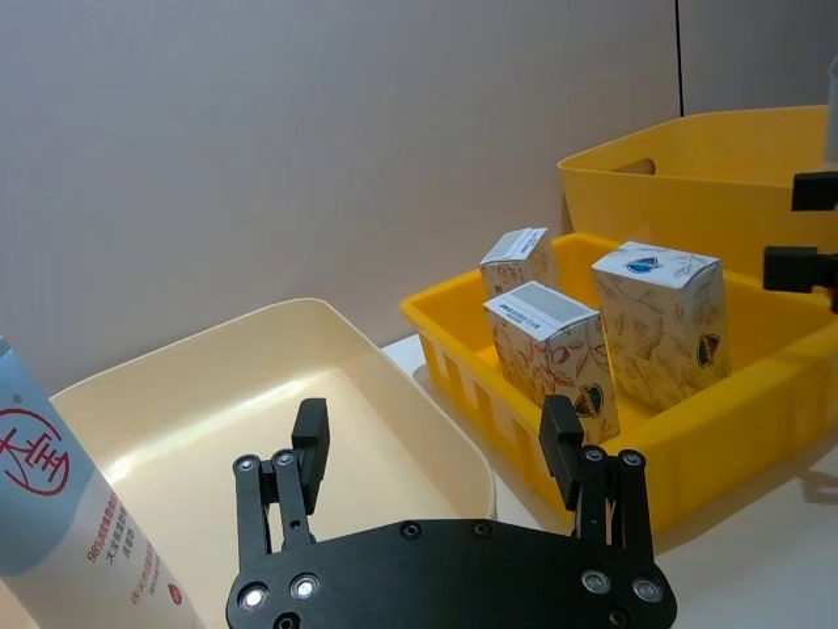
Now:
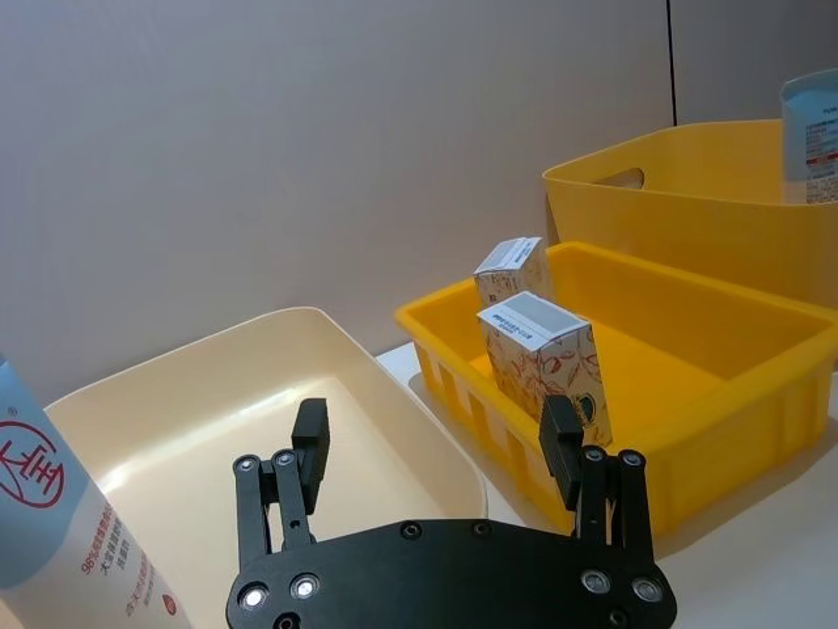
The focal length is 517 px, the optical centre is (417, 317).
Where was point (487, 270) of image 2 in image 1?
[493, 261]
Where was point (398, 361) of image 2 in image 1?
[405, 351]
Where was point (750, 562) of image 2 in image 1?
[760, 554]
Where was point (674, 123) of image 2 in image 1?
[682, 114]
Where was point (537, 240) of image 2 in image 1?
[543, 231]
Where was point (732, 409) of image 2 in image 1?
[743, 399]
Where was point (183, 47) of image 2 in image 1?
[187, 35]
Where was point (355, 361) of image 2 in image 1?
[360, 352]
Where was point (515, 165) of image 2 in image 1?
[521, 156]
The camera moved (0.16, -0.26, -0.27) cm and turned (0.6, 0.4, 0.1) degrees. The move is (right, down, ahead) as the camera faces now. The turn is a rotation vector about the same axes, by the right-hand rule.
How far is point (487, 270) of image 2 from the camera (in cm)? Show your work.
Match in image 1: (493, 261)
Lens distortion: small
With the camera's turn undone = (493, 261) rotated by (-0.6, -0.4, -0.1) degrees = (489, 266)
Parallax in y = 266 − 270 = -4 px, too small to triangulate
Depth ≈ 35.7 cm
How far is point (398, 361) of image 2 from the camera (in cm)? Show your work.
Match in image 1: (405, 351)
Lens distortion: small
With the camera's turn undone = (405, 351) rotated by (-0.6, -0.4, -0.1) degrees = (401, 356)
Parallax in y = 356 − 361 = -5 px, too small to triangulate
Depth ≈ 49.9 cm
